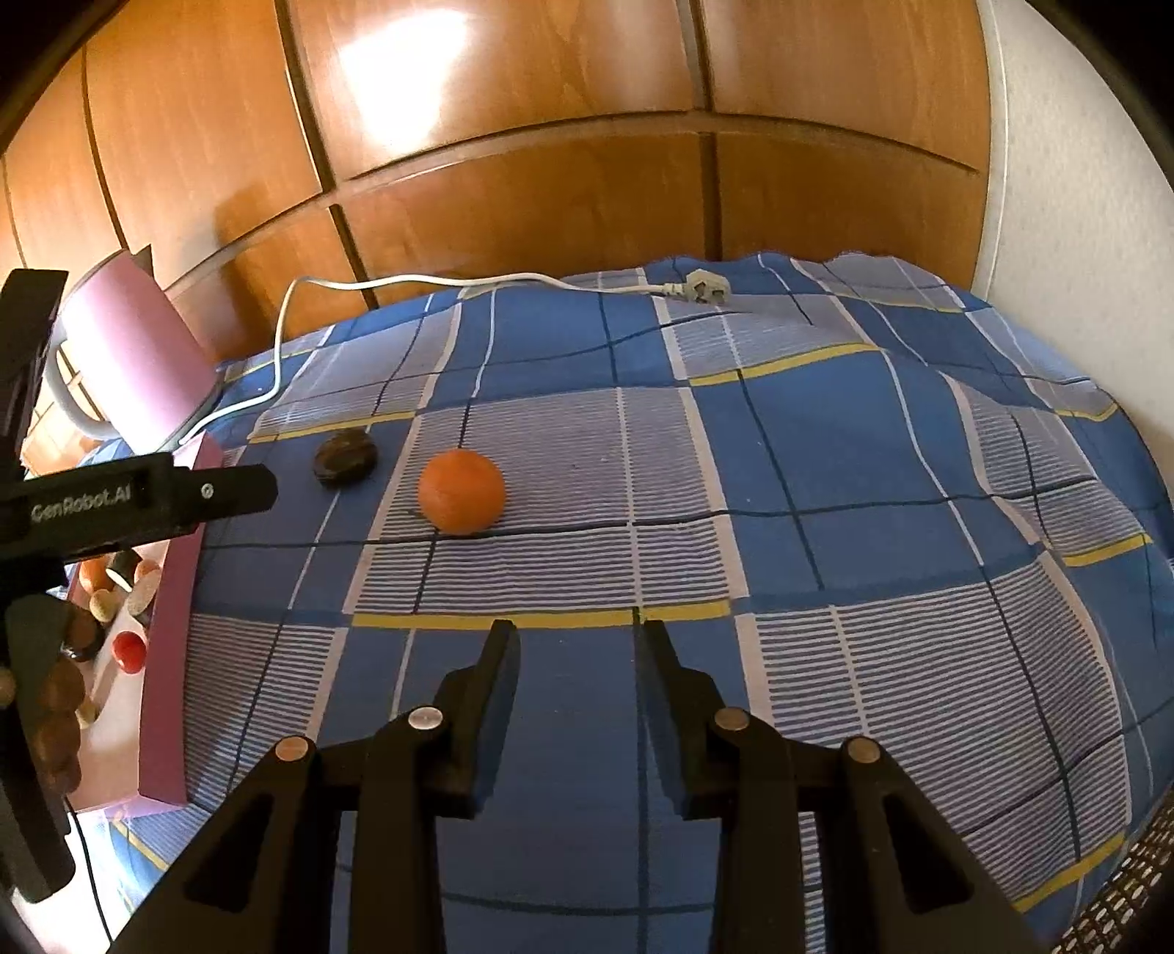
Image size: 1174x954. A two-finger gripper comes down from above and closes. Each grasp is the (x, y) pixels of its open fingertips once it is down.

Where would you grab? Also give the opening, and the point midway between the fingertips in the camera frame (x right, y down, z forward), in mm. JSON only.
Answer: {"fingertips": [[294, 510], [409, 433]], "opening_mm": 88, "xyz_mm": [-139, -26, 252]}

